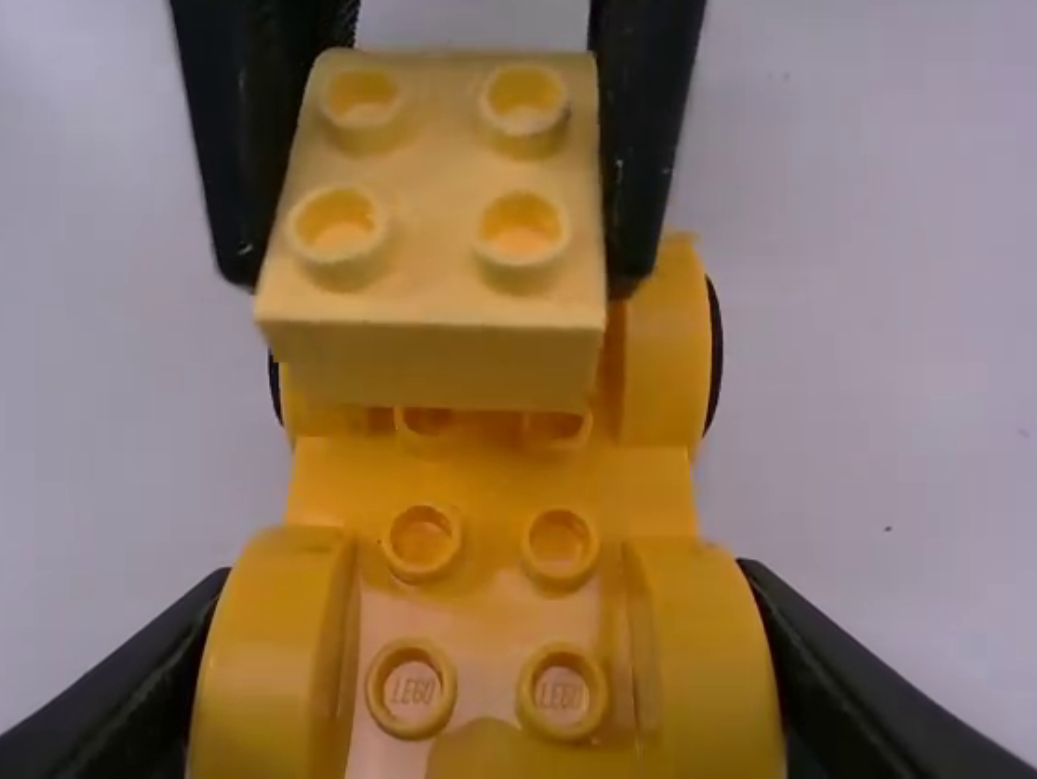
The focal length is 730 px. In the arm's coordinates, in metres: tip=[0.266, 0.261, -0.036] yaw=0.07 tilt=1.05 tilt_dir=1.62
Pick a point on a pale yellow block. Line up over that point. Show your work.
Pale yellow block: pixel (433, 268)
Where the gripper would land: (489, 608)
Offset right in the image ≈ -0.006 m
Offset up in the image ≈ 0.019 m
Image right, in the arm's axes = (cos(yaw), sin(yaw)) = (cos(0.07), sin(0.07)) = (0.998, 0.070)
Image up, in the arm's axes = (-sin(yaw), cos(yaw)) = (-0.070, 0.998)
Move = offset right · image right + offset up · image up = -0.006 · (0.998, 0.070) + 0.019 · (-0.070, 0.998) = (-0.007, 0.019) m
New position = tip + move = (0.266, 0.261) + (-0.007, 0.019) = (0.259, 0.280) m
Distance to move = √((-0.007)² + 0.019²) = 0.02025 m
Lined up already (within 0.02 m)? 0.02025 ≥ 0.02, so no
